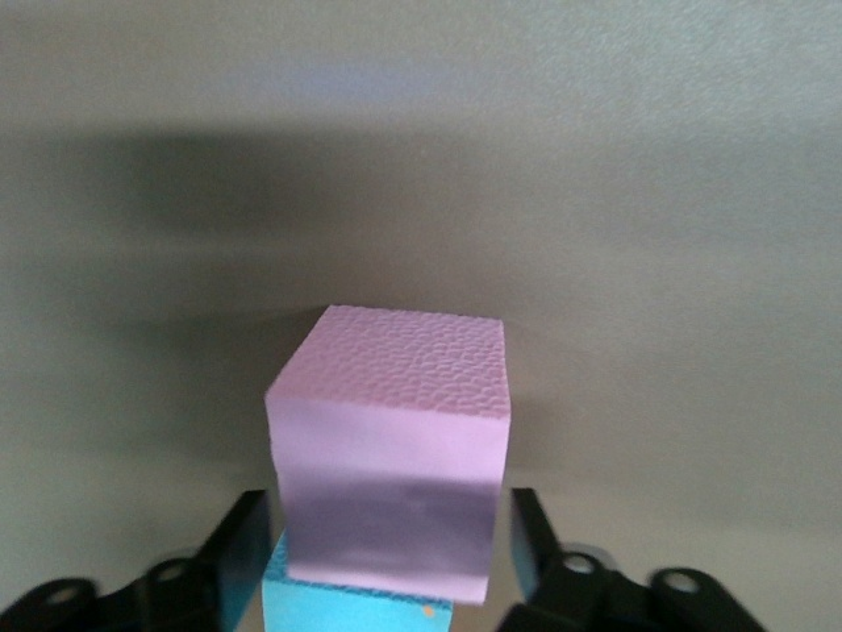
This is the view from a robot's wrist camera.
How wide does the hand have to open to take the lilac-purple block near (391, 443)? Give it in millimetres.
Roughly 56 millimetres.

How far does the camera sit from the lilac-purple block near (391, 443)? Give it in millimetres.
Roughly 120 millimetres.

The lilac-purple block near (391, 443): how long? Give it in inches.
Roughly 3.2 inches.

